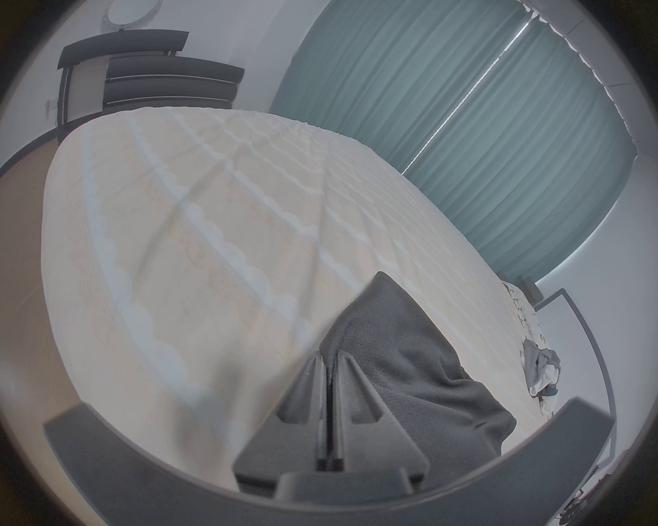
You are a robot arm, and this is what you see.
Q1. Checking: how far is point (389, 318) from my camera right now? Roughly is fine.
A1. 15 centimeters

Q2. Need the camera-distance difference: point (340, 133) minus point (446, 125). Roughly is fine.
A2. 43 centimeters

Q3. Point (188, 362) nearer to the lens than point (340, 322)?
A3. yes

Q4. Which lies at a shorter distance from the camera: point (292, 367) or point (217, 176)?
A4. point (292, 367)

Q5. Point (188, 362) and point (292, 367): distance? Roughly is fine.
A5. 6 centimeters

